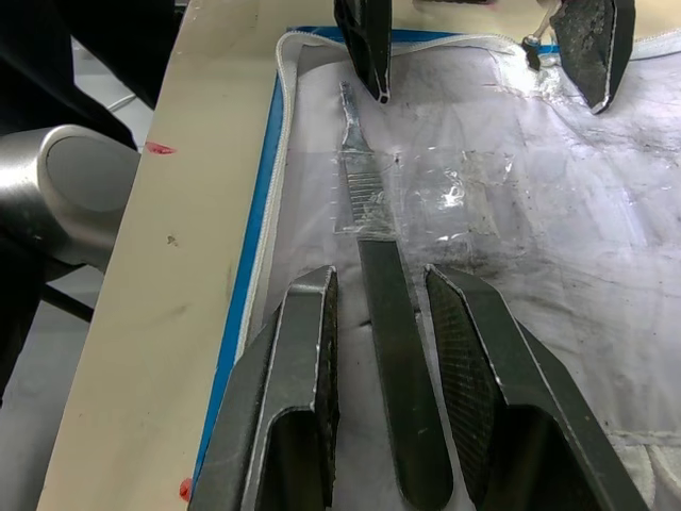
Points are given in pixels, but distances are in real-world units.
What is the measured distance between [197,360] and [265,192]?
0.050 meters

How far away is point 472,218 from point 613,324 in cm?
4.3

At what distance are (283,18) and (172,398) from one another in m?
0.158

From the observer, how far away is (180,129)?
0.142 metres

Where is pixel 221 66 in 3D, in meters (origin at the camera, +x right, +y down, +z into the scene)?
(-0.045, -0.072, 0.161)

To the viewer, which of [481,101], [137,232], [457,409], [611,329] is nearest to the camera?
[457,409]

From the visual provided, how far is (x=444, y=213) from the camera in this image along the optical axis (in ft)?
0.383

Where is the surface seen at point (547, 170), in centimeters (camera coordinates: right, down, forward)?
(6.4, -2.5, 12.6)

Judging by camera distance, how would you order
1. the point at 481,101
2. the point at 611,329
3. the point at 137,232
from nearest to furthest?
1. the point at 611,329
2. the point at 137,232
3. the point at 481,101

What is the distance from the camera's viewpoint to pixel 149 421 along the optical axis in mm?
93

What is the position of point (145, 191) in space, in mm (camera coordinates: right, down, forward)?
(-60, -19, 128)

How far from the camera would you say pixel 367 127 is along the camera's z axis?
0.443ft

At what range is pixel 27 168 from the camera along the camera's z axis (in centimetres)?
23.3

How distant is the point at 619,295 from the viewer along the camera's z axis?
103mm

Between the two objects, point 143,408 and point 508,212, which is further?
point 508,212

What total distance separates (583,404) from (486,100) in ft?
0.374

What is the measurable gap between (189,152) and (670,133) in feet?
0.521

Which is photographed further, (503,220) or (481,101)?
(481,101)

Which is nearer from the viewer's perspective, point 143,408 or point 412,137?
point 143,408

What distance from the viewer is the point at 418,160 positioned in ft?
0.418

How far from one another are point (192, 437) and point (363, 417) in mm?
38

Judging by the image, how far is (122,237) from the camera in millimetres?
119

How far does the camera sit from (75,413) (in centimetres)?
9.4
